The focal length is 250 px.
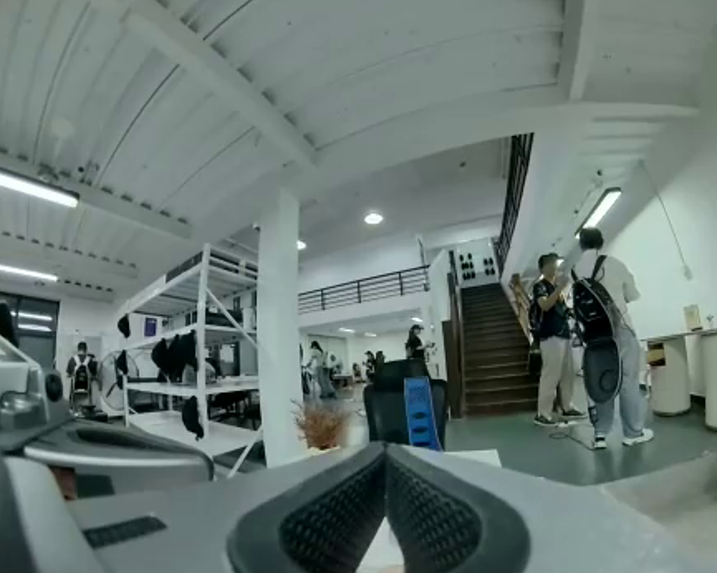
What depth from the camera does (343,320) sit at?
7.952m

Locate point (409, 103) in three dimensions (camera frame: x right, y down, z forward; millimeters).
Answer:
(346, -1373, 1665)

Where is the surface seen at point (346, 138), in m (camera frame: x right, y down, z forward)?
(-0.114, -1.249, 2.004)

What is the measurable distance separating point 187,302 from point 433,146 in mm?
2659

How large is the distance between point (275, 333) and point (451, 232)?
24.525 feet

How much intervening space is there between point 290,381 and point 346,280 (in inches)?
271.94

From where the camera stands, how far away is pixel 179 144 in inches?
70.67

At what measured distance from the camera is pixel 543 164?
2.087m

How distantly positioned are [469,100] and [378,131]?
2.397 feet

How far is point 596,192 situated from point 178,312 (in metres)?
5.329

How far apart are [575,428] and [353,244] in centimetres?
756.8

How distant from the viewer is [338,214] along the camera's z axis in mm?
8128

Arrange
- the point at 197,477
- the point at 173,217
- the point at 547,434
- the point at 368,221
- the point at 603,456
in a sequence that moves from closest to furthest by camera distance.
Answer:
the point at 197,477 → the point at 603,456 → the point at 547,434 → the point at 173,217 → the point at 368,221

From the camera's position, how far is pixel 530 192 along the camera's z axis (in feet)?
8.867

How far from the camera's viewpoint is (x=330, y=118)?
1796 millimetres

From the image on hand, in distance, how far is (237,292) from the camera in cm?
232.9

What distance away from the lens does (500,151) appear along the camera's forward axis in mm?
5683

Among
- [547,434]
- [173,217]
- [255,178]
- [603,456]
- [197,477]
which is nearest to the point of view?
[197,477]

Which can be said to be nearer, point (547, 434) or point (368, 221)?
point (547, 434)

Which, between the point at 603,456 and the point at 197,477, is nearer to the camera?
the point at 197,477

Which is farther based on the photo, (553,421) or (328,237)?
(328,237)

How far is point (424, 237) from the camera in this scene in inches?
325.53

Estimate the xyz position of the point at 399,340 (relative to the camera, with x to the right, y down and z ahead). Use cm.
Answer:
(130.3, 169.3, 767.3)
